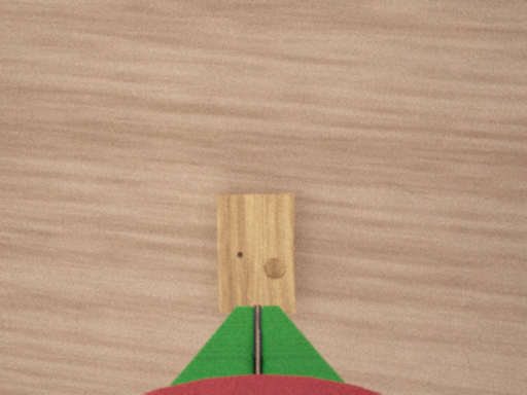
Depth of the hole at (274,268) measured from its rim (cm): 0.5
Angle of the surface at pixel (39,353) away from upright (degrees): 90
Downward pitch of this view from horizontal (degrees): 85
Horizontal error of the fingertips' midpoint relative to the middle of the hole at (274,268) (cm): 1.2
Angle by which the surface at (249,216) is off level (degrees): 0
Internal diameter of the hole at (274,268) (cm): 1.6
